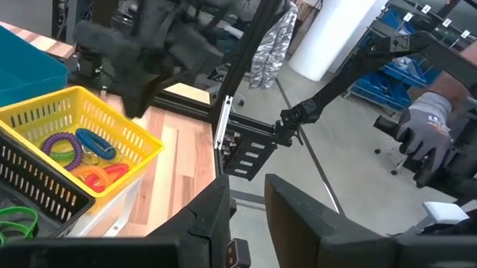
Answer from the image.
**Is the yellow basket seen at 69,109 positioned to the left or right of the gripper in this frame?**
left

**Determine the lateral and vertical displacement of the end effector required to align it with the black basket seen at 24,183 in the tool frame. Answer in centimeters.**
22.1 to the left, 7.8 down

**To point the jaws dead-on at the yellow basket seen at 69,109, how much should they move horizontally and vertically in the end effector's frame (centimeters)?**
22.4 to the left, 2.4 down

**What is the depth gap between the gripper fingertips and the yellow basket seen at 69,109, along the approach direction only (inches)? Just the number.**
9.4

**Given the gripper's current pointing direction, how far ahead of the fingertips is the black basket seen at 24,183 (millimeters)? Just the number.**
135

